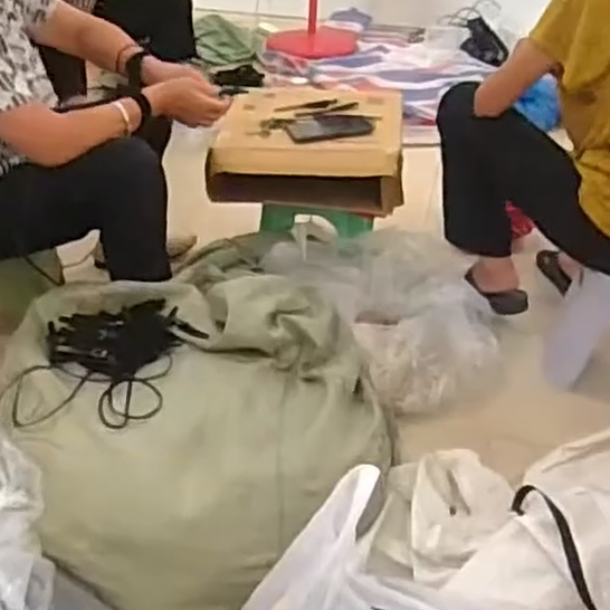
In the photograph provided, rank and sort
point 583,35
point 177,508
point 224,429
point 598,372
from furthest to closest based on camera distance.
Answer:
1. point 598,372
2. point 583,35
3. point 224,429
4. point 177,508

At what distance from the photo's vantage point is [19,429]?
1.115 metres

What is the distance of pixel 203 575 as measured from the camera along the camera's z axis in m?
0.958

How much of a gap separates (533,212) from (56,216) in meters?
0.920

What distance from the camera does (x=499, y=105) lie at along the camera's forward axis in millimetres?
1435

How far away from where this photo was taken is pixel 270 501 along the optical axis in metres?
1.008

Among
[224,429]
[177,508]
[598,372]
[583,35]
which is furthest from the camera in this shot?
[598,372]

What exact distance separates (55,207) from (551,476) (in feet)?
3.076

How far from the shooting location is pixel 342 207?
1.620m

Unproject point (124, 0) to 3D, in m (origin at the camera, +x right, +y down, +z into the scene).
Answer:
(-0.596, -1.004, 2.533)

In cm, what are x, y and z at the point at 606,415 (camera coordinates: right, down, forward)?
(53.5, 19.5, 141.8)

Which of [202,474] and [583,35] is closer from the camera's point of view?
[202,474]

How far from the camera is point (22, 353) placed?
49.37 inches

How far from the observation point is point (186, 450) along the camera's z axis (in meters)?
1.033

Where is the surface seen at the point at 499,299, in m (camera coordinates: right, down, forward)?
(0.398, -0.011, 1.615)

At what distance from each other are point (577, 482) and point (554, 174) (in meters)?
0.604

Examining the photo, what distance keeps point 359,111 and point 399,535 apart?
0.961 meters

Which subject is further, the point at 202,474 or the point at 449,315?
the point at 449,315

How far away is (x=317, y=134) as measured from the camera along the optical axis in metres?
1.572

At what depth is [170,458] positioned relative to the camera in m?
1.018

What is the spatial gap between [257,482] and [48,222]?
628mm

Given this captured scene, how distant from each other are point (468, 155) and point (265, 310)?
635mm
